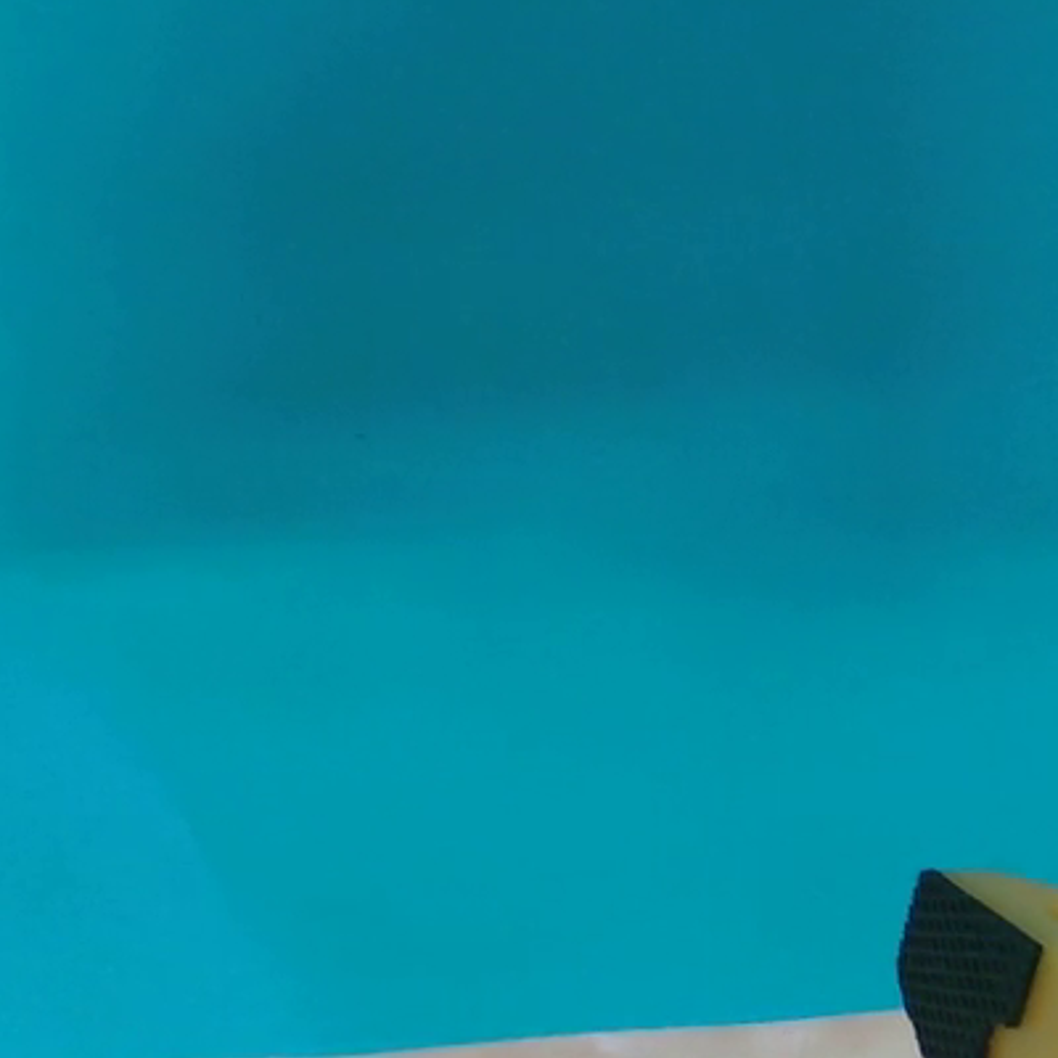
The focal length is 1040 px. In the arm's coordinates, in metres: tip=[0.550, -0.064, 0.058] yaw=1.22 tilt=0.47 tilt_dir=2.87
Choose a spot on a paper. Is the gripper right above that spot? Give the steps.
Paper: pixel (567, 406)
Going straight down, the gripper lands at: (430, 805)
Error right in the picture ≈ 0.018 m
Error up in the picture ≈ 0.051 m
Picture right, in the arm's axes = (cos(yaw), sin(yaw)) = (cos(1.22), sin(1.22)) = (0.344, 0.939)
Picture up, in the arm's axes = (-sin(yaw), cos(yaw)) = (-0.939, 0.344)
Move = error right * picture right + error up * picture up = 0.018 * (0.344, 0.939) + 0.051 * (-0.939, 0.344) = (-0.042, 0.034) m
Target = tip + move = (0.550, -0.064) + (-0.042, 0.034) = (0.508, -0.030) m
Distance to move = sqrt((-0.042)^2 + 0.034^2) = 0.054 m
Lined up (within 0.02 m)? 0.054 >= 0.02, so no
